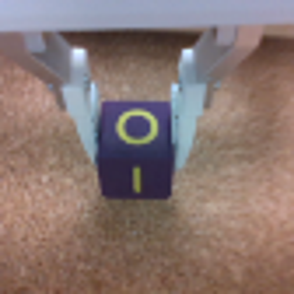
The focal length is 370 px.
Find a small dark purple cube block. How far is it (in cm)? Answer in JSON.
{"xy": [134, 159], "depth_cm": 17.7}
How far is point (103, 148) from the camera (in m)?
0.18
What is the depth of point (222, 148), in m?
0.24
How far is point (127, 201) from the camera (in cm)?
21.6
